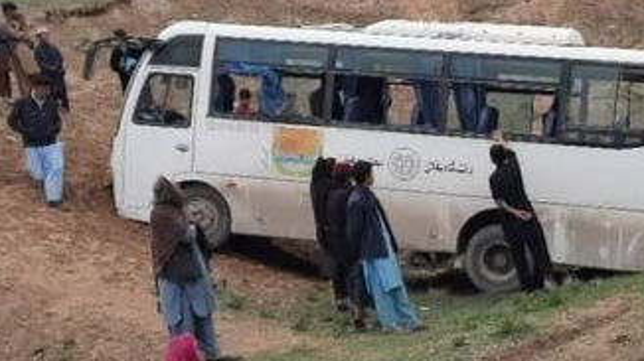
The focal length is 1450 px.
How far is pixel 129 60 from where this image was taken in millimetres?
18051

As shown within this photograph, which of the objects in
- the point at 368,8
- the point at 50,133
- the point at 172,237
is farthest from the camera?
the point at 368,8

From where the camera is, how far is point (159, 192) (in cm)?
1162

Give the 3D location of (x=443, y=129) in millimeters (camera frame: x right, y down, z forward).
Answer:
(1314, -557, 15625)

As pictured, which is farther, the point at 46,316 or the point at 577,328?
the point at 46,316

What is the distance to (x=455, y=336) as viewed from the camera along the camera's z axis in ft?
40.9

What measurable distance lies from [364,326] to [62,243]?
4117 millimetres

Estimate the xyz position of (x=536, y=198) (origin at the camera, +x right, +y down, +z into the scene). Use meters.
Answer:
(2.28, 0.19, 15.26)

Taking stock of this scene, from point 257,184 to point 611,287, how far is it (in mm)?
4406

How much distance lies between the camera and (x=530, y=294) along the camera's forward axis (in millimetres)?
14398

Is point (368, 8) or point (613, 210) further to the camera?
point (368, 8)

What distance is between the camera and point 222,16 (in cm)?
2932

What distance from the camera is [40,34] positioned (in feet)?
65.1

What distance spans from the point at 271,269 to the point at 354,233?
3.69 meters

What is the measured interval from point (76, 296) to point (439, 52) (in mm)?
4632

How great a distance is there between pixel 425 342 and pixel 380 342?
0.61 meters

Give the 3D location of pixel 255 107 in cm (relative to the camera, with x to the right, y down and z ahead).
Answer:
(-73, -82, 1635)

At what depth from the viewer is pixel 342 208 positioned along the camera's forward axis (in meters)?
13.6

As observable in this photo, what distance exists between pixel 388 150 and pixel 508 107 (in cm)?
140

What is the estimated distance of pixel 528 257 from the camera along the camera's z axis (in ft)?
48.2

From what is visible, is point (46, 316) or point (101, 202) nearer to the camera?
point (46, 316)

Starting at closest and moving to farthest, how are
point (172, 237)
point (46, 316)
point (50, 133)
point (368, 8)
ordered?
point (172, 237) → point (46, 316) → point (50, 133) → point (368, 8)

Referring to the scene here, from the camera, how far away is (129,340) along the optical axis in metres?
13.5
